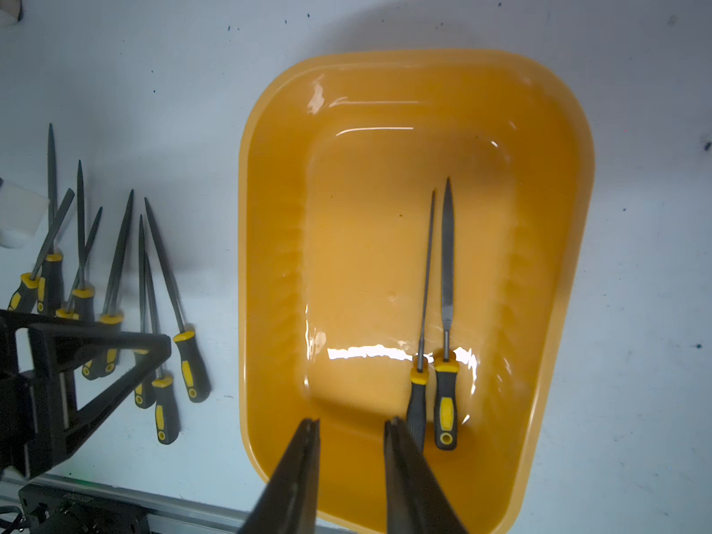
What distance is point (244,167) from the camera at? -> 161 millimeters
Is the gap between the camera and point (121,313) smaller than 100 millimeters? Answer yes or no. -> No
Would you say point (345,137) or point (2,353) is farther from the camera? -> Point (345,137)
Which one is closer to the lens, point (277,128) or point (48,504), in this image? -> Point (277,128)
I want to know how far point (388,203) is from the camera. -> 209 millimeters
